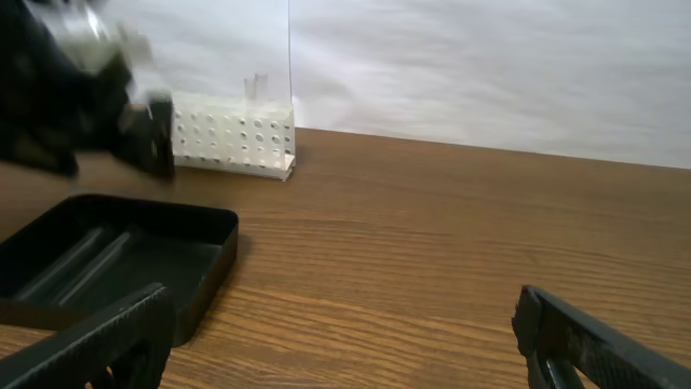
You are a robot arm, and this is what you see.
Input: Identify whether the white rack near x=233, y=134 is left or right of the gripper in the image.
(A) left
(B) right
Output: A
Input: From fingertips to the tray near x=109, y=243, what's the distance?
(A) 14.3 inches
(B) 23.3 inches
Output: A
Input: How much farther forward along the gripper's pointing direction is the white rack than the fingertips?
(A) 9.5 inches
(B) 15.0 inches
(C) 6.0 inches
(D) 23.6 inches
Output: B
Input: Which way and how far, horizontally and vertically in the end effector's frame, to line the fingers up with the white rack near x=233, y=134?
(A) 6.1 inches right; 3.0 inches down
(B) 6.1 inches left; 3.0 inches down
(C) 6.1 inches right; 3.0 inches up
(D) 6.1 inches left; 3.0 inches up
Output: B
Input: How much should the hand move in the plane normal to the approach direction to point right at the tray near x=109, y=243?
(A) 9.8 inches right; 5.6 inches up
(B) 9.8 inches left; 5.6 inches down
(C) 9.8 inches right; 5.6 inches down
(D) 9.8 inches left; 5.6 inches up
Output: B
